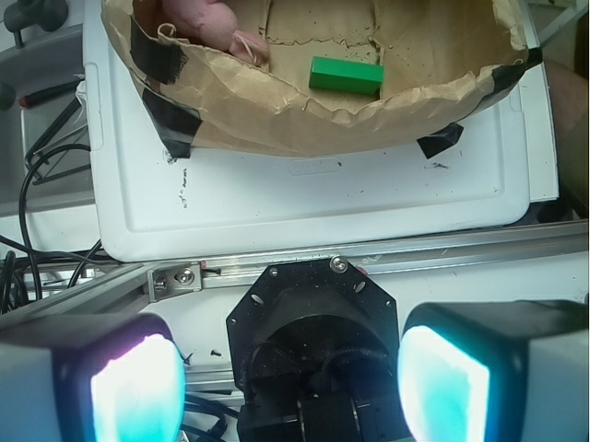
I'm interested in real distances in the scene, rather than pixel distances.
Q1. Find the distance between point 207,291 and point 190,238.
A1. around 5.1 cm

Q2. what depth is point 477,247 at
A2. around 27.5 cm

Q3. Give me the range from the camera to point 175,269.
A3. around 27.5 cm

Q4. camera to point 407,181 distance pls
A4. around 28.1 cm

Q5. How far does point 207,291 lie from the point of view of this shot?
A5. around 28.2 cm

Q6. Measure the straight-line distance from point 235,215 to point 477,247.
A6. around 22.7 cm

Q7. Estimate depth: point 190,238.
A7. around 28.0 cm

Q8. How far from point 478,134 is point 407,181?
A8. around 8.8 cm

